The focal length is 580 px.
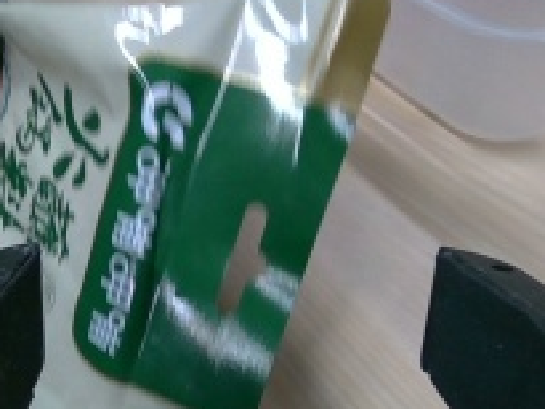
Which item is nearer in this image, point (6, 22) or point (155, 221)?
point (155, 221)

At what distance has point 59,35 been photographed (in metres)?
0.140

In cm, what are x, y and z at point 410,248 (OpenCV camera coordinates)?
(3.9, 1.3, 17.4)

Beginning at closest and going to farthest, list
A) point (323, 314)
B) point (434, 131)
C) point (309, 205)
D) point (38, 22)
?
point (309, 205)
point (38, 22)
point (323, 314)
point (434, 131)

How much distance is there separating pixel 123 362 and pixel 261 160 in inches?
2.24

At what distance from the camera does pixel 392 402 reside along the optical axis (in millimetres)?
151

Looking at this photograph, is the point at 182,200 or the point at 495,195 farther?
the point at 495,195

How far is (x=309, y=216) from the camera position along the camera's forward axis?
122mm

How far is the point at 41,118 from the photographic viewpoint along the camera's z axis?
0.497 ft

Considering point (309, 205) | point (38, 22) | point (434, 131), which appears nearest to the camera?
point (309, 205)

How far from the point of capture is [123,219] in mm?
132

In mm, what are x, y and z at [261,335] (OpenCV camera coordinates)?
(-3, 28, 123)

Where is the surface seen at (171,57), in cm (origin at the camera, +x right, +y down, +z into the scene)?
(-2.3, -3.3, 12.9)

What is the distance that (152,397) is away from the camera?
12.7 centimetres

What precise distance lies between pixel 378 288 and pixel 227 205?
0.064 m

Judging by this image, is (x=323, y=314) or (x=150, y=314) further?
(x=323, y=314)

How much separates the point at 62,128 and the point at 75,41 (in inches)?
0.90

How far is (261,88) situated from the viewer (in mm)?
122

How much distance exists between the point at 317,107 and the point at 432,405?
0.081 m

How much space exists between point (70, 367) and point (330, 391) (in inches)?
2.69

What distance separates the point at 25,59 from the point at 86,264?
0.062m

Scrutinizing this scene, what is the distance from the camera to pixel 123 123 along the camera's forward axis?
13.4 cm

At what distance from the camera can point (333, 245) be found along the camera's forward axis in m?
0.178
